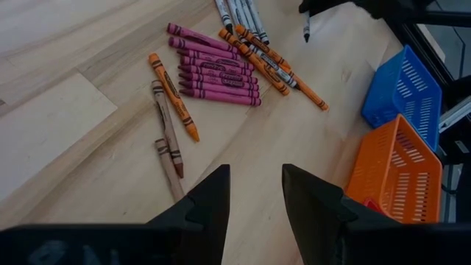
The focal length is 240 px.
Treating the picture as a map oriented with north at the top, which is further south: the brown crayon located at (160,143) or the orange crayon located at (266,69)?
The brown crayon.
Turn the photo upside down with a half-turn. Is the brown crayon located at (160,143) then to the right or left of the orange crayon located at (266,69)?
Right.
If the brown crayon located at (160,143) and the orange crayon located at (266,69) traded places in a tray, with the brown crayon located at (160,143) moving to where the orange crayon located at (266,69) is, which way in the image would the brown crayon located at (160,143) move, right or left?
Right.
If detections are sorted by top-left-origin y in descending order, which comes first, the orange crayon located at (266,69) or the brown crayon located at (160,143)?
The brown crayon.
